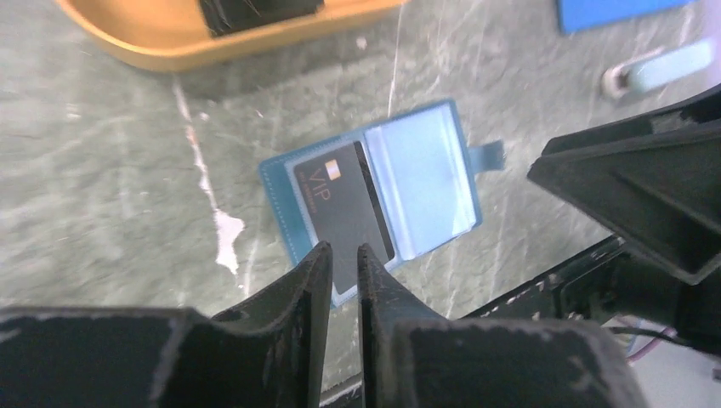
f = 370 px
Which is farther from the tips of the gripper's fingers, the orange tray located at (151, 31) or the dark VIP credit card?
(A) the dark VIP credit card (B) the orange tray
=> (B)
To get to the orange tray located at (151, 31) in this view, which way must the card holder located at (374, 187) slide, left or right?
(A) right (B) left
=> (B)
Toward the orange tray located at (151, 31), does the card holder located at (374, 187) need to move up or down in the image?
(A) up (B) down
=> (A)
